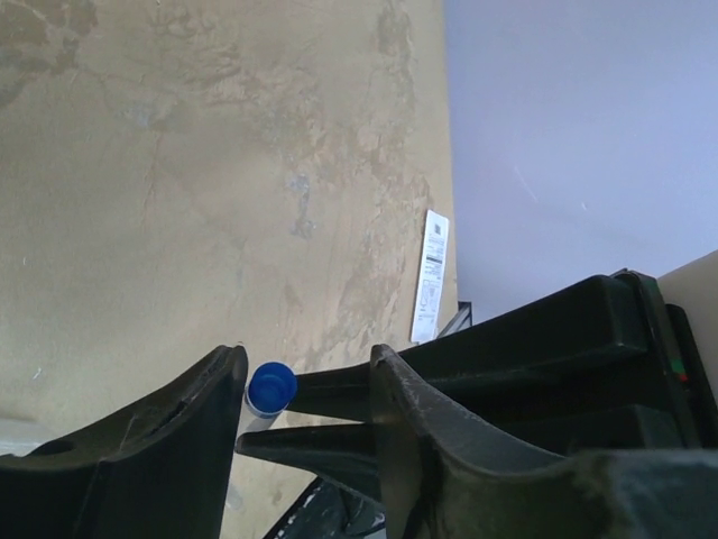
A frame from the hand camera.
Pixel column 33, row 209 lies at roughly 9.1 in from the camera.
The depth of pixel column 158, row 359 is 12.0 in.
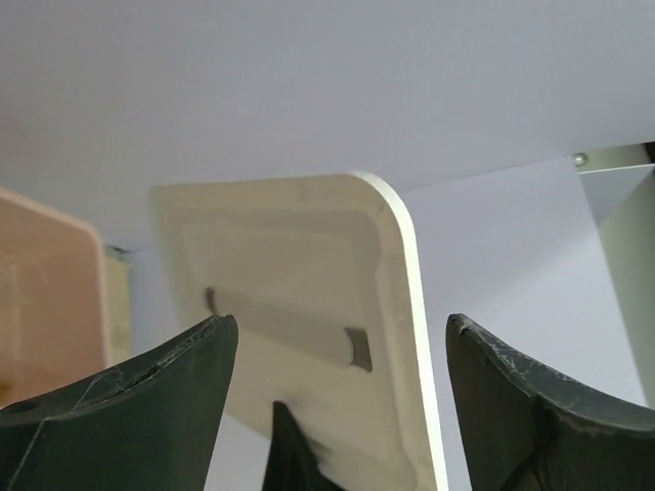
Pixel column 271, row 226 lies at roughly 10.9 in from the camera.
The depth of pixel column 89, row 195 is 26.8 in.
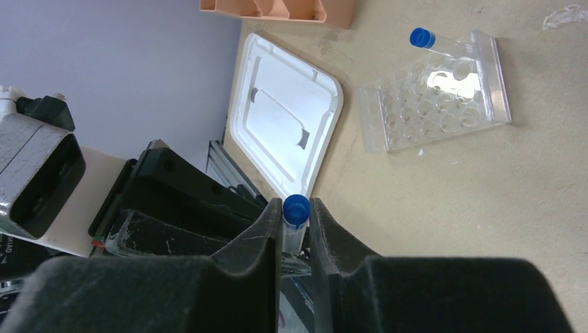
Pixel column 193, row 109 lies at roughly 28.4 in from the camera.
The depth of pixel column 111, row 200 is 6.6 in.
